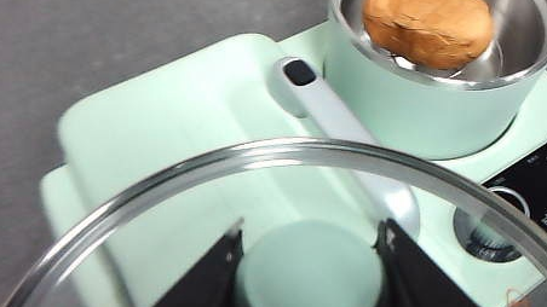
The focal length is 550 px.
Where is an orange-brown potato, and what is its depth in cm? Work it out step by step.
Position in the image: (429, 21)
Opposite edges: (363, 1), (491, 44)
Apparent size = √((491 − 363)² + (44 − 1)²) = 135 px
Real size ≈ 9.3 cm
Depth = focal length × real size ÷ apparent size = 550 × 9.3 ÷ 135 = 37.9 cm
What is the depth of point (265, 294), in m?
0.093
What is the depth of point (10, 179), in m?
0.433
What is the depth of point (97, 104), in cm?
37.3
